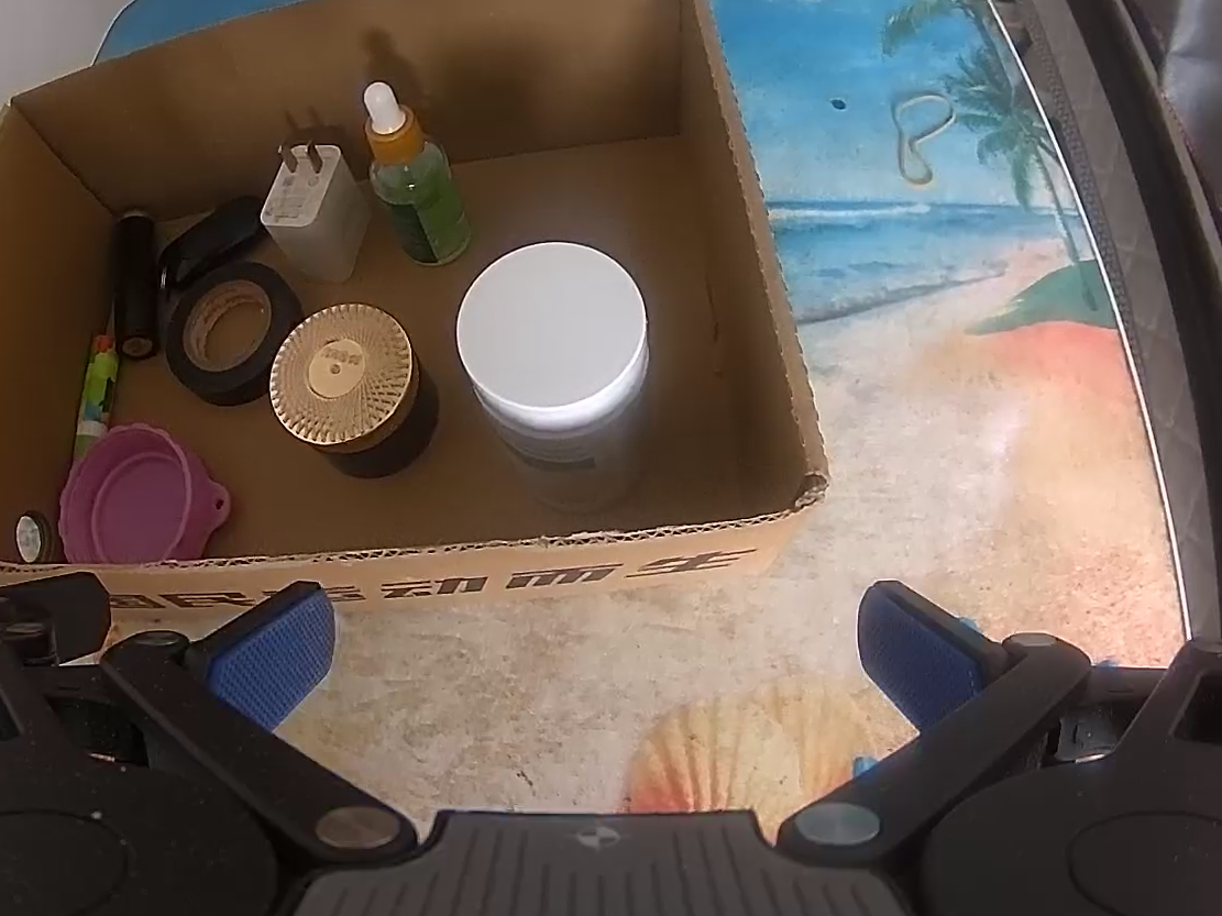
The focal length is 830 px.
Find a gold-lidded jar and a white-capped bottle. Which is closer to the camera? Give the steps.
Gold-lidded jar: pixel (351, 393), depth ~ 27.9 cm
White-capped bottle: pixel (560, 368), depth ~ 20.9 cm
Depths: 20.9 < 27.9
Closer: white-capped bottle
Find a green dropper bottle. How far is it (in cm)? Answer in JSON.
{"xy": [414, 184], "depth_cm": 30.0}
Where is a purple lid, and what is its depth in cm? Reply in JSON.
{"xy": [136, 496], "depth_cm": 30.8}
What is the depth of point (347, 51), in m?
0.300
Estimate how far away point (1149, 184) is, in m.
0.456
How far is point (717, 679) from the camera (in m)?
0.275
